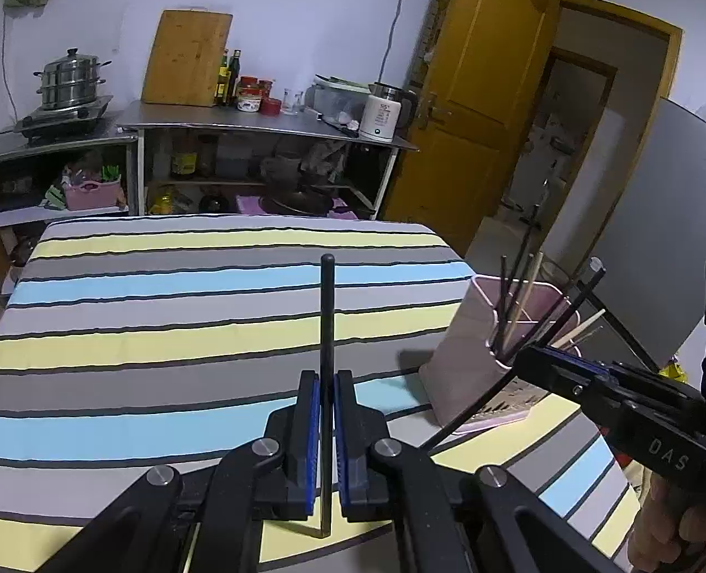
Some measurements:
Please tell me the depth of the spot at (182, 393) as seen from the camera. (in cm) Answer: around 27.7 cm
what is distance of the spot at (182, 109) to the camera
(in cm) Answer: around 108.0 cm
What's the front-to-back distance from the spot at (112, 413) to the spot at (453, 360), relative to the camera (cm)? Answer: around 10.4 cm
